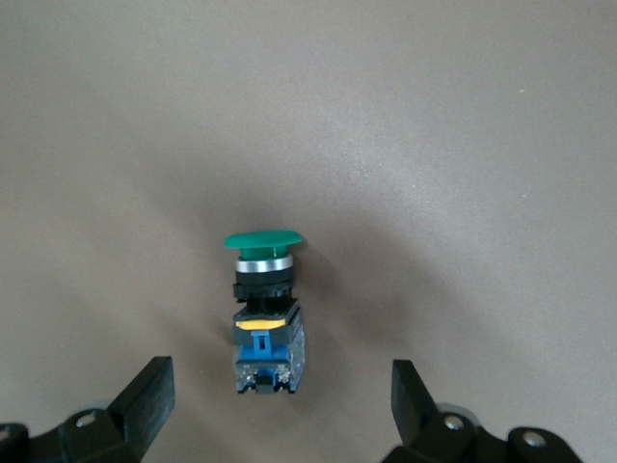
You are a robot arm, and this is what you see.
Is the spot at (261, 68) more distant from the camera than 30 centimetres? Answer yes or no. no
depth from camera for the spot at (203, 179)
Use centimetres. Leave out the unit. 21.0
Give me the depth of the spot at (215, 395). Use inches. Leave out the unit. 8.7
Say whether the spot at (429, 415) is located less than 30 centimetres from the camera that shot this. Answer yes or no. yes
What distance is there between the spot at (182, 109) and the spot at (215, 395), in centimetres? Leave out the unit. 16.7
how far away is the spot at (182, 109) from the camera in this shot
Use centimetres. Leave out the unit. 20.9
